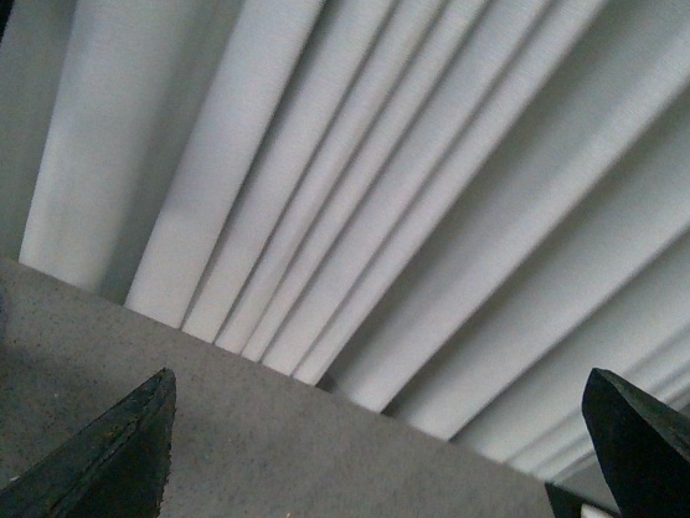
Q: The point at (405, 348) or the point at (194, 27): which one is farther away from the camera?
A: the point at (405, 348)
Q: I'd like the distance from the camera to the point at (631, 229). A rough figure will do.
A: 16 inches
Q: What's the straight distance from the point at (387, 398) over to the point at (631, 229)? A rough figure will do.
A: 11 inches
